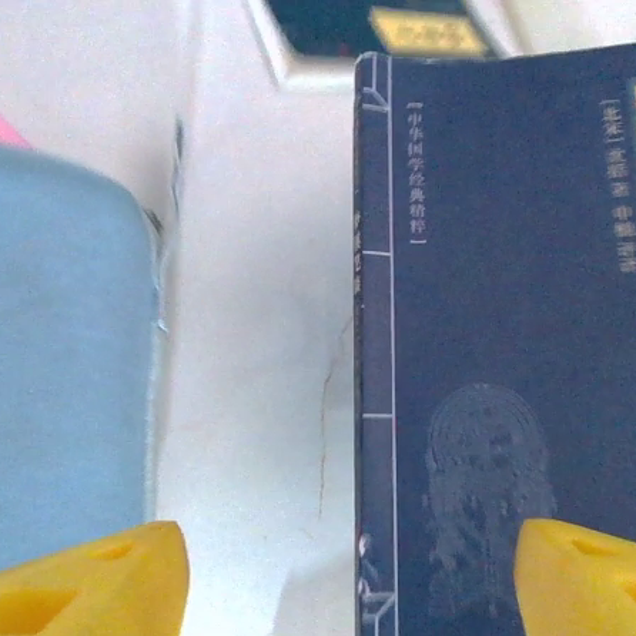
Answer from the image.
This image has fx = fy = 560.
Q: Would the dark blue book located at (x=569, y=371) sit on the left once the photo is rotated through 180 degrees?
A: yes
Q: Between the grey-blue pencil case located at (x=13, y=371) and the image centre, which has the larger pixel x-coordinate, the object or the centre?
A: the centre
